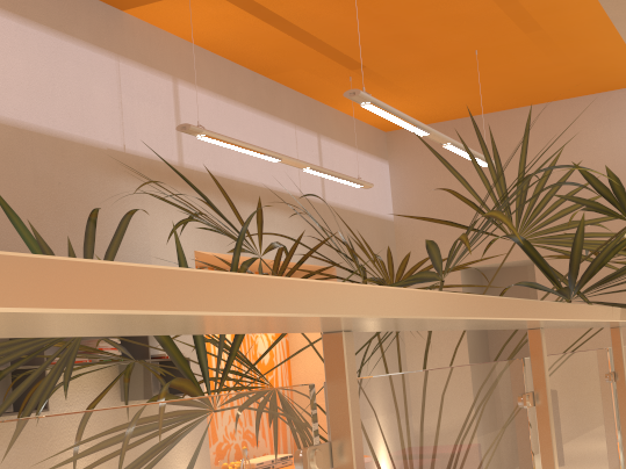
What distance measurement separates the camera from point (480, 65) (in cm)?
969

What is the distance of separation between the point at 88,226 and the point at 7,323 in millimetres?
2125

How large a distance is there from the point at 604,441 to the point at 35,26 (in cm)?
500

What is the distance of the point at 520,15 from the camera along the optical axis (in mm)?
8347

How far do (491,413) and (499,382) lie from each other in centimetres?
9

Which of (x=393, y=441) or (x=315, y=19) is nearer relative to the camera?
(x=393, y=441)

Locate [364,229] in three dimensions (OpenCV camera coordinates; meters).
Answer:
(0.56, -0.06, 11.17)

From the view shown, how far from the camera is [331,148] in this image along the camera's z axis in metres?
10.7

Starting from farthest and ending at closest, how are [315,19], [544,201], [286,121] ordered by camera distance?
[286,121] → [315,19] → [544,201]

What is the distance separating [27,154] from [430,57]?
165 inches

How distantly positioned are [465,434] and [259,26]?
6732mm

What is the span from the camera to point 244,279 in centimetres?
72

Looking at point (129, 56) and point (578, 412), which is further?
point (129, 56)

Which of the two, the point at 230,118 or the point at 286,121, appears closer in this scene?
the point at 230,118

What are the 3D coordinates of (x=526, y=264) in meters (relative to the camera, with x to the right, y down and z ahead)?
(2.48, 0.34, 11.90)

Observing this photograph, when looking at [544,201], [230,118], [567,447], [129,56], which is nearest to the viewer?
[567,447]

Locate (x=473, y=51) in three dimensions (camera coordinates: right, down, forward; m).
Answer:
(1.43, -1.63, 9.23)

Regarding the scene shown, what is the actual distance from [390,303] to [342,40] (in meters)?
7.83

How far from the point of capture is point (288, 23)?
26.6ft

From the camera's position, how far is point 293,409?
1152 millimetres

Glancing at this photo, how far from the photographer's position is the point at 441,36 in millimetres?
8729

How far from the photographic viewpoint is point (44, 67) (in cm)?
666

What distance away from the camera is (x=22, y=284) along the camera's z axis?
52 cm
